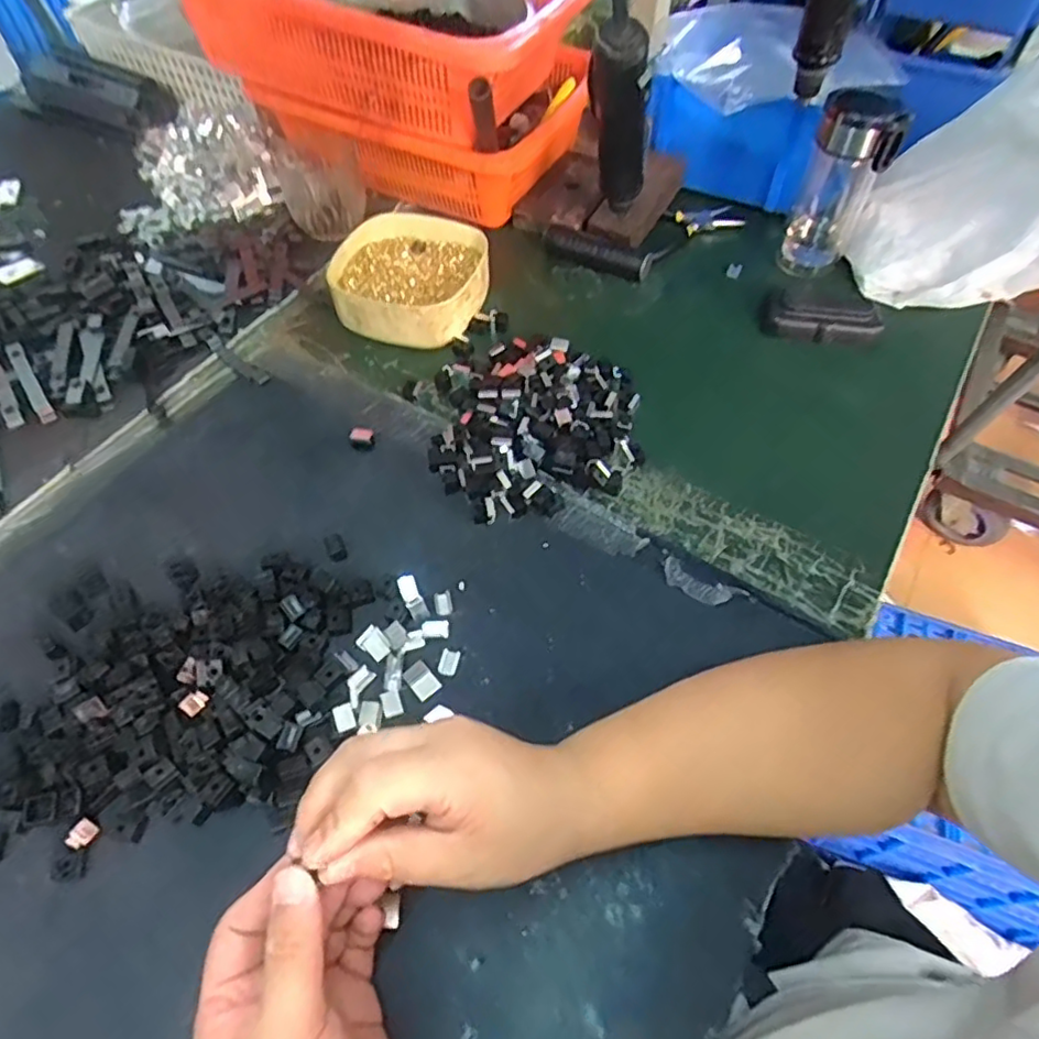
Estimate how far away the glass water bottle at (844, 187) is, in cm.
61.6
